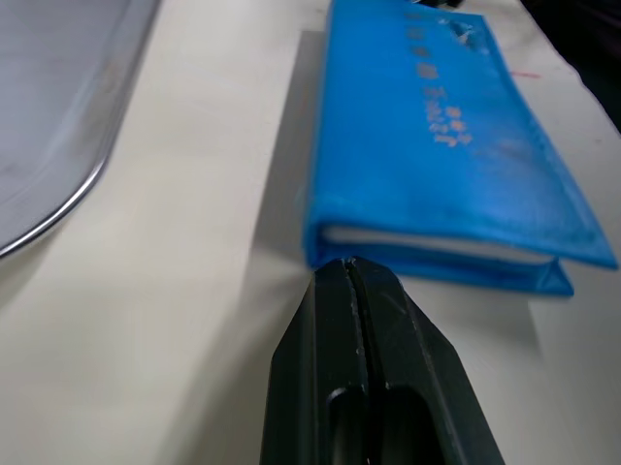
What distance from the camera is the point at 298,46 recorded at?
0.625 feet

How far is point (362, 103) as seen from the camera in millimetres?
127

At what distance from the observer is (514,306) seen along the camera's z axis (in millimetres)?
107

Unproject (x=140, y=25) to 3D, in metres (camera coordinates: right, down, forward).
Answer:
(-0.083, -0.100, 0.180)

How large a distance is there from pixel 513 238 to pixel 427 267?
0.90 inches

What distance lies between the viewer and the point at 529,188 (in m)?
0.110

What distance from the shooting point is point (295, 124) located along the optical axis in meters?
0.147

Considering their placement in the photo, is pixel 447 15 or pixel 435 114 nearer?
pixel 435 114

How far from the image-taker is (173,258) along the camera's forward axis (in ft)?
0.341

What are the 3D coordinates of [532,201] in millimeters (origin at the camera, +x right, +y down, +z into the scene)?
(61, -9, 106)

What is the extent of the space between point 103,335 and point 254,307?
36 millimetres

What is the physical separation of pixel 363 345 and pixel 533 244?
59 millimetres

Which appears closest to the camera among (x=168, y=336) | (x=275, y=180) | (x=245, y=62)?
(x=168, y=336)

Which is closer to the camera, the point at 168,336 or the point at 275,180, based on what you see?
the point at 168,336

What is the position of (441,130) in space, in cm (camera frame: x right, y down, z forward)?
(4.1, -3.3, 12.1)

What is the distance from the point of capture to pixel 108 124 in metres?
0.130

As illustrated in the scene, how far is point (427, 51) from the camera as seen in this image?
0.525ft

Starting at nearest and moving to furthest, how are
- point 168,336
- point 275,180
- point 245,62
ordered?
1. point 168,336
2. point 275,180
3. point 245,62

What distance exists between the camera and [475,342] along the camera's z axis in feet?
0.323

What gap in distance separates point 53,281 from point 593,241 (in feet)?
0.454

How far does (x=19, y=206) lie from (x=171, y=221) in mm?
41

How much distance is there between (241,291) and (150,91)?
0.100 meters

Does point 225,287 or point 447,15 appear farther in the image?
point 447,15
